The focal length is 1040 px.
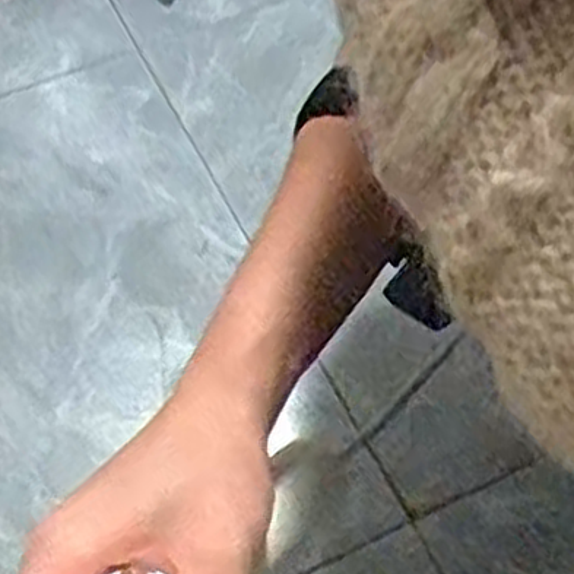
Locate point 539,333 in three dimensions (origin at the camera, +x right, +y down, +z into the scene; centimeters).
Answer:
(6.2, 1.1, 25.8)

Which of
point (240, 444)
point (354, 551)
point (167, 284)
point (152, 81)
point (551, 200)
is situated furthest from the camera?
point (152, 81)

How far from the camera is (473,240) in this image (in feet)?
0.850

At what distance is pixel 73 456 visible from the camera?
0.596 m

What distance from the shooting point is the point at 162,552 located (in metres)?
0.332

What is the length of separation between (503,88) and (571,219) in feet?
0.118

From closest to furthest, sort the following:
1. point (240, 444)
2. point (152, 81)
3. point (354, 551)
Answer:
point (240, 444)
point (354, 551)
point (152, 81)

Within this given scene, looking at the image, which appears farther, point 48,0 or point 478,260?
point 48,0

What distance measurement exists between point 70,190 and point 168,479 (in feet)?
1.248

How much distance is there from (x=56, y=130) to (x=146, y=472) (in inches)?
16.51

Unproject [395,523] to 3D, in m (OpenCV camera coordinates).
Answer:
(0.059, 0.129, 0.574)

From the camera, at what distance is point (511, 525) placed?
0.584 m

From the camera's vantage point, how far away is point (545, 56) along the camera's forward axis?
25.0cm

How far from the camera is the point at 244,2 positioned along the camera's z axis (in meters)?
0.775

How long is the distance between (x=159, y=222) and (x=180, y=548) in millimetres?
364

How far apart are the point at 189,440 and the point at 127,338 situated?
290 millimetres

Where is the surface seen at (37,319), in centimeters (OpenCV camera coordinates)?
(-15.3, 2.0, 63.1)

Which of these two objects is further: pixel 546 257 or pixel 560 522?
pixel 560 522

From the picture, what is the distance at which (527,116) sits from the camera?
252mm

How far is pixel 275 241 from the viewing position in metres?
0.401

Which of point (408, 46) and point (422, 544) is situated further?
point (422, 544)

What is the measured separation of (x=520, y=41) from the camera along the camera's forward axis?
0.250 m

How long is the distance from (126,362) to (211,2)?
301 mm
